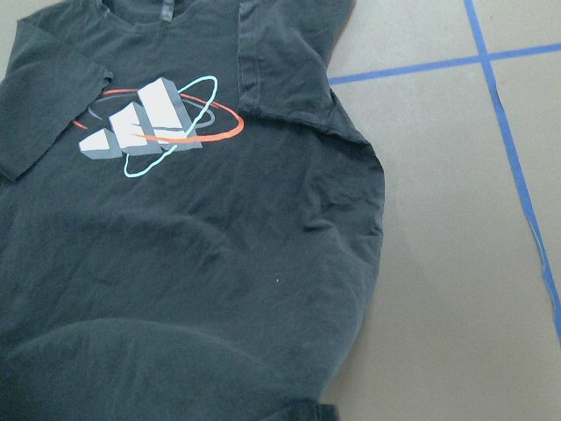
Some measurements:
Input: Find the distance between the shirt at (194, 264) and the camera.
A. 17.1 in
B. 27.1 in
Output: A.
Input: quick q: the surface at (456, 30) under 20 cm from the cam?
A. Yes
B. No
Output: B.
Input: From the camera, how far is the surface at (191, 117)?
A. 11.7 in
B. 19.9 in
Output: B.
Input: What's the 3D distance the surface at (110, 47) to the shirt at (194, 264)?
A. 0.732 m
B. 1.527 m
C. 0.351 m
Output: C.
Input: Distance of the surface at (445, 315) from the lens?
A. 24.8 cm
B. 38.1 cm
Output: B.
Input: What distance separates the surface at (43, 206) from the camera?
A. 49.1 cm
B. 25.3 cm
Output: A.
